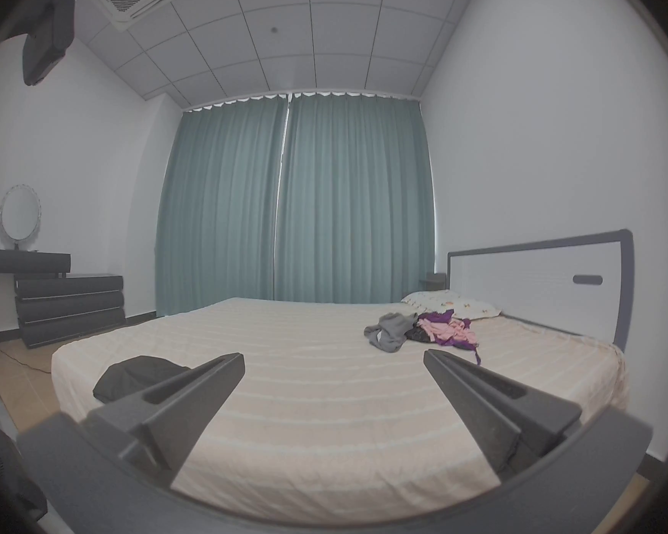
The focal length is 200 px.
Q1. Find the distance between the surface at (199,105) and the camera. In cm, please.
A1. It's about 191.3 cm away.

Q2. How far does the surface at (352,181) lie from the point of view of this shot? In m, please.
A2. Its depth is about 1.966 m.

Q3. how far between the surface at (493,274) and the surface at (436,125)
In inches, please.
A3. Around 66.9 in.

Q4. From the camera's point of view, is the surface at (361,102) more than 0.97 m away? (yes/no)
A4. yes

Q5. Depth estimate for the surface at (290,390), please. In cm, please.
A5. The surface at (290,390) sits about 45.3 cm away.

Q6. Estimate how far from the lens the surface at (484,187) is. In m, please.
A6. It's 1.163 m away.

